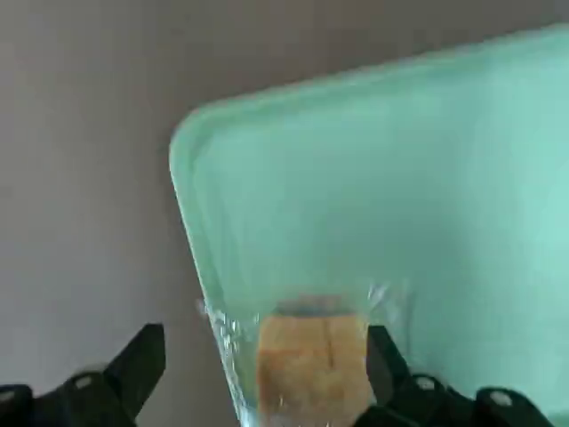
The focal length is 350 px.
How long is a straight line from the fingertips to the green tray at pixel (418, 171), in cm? 13.7
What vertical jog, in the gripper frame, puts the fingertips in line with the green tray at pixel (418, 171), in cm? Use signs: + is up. 7.2
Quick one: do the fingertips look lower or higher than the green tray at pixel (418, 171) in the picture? lower
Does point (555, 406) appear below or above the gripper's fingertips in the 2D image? below
